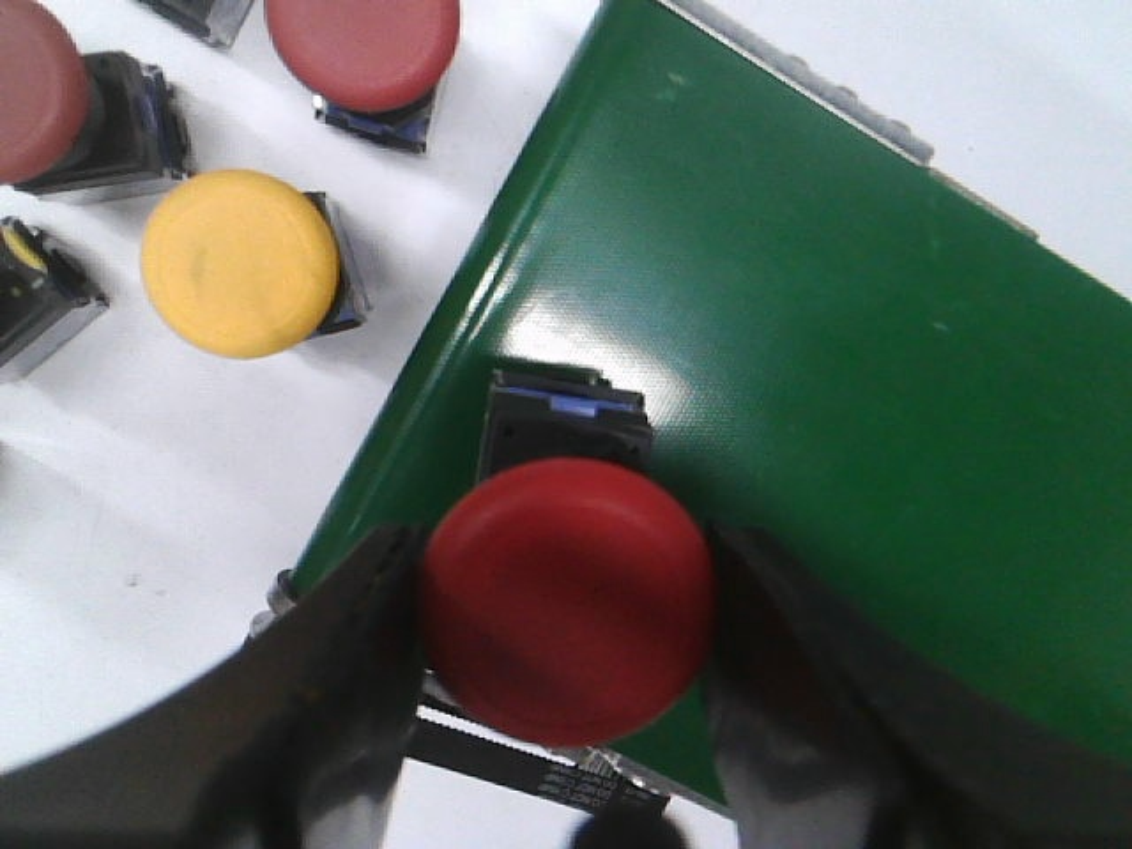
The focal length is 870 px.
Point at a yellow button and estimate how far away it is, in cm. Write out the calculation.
Position in the image: (237, 246)
Edge pixels: (142, 263), (336, 263)
Span in pixels = 336 - 142 = 194 px
Physical span ~ 3.8 cm
Depth = focal length * physical span / span in pixels = 870 * 3.8 / 194 = 17.0 cm
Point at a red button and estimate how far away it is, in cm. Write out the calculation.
Position in the image: (372, 53)
Edge pixels: (280, 55), (451, 55)
Span in pixels = 451 - 280 = 171 px
Physical span ~ 3.4 cm
Depth = focal length * physical span / span in pixels = 870 * 3.4 / 171 = 17.3 cm
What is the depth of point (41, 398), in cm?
24.6
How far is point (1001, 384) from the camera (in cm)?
20.3
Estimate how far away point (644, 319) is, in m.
0.192
